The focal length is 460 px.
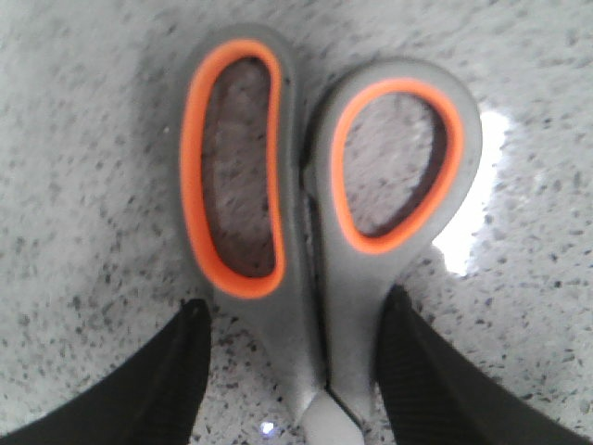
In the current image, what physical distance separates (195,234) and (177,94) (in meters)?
0.036

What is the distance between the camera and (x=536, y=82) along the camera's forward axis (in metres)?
0.108

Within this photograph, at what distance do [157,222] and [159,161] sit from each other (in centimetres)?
1.6

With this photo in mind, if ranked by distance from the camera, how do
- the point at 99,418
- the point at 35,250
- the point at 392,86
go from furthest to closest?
the point at 35,250 > the point at 392,86 > the point at 99,418

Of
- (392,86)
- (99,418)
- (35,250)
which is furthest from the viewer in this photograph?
(35,250)

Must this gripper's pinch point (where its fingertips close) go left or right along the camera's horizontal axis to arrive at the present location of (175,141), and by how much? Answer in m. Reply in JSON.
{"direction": "left", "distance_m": 0.031}

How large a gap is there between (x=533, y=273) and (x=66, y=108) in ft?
0.413

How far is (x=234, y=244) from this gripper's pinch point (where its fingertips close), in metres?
0.028

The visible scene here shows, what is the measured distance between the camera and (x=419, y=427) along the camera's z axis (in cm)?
8.8

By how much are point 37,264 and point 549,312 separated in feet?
0.442

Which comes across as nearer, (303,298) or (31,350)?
(303,298)

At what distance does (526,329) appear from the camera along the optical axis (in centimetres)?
11.5

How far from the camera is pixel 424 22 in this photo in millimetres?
109

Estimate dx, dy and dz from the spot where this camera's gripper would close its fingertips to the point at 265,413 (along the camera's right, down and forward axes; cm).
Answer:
(-0.8, 2.4, 0.9)

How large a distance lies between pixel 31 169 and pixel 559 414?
15.2cm

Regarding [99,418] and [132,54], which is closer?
[99,418]

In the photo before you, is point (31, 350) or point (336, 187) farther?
point (31, 350)

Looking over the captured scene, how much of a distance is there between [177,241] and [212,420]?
51 mm

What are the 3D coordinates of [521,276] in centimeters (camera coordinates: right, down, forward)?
(5.5, 1.8, 11.4)

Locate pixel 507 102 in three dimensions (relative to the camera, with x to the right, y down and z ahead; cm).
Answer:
(5.0, -2.4, 10.9)

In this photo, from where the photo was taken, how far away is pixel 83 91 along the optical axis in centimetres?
12.0

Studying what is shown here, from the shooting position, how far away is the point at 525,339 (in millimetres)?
115

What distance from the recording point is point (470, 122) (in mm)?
103

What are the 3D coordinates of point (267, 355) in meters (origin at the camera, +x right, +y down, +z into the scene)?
(-0.008, 0.041, 0.123)

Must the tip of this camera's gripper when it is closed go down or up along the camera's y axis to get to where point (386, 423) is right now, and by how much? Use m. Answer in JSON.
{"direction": "down", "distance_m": 0.025}

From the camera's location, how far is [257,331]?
11.2 cm

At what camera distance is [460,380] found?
79 mm
